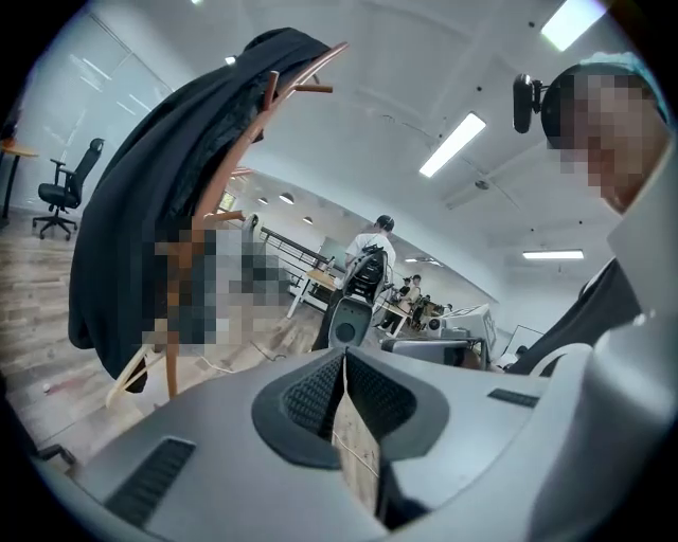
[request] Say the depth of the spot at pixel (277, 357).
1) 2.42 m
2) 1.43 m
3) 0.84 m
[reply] 2
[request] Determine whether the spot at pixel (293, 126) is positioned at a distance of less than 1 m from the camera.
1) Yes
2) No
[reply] 2
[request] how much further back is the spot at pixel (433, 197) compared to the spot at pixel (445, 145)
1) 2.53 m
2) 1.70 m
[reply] 2
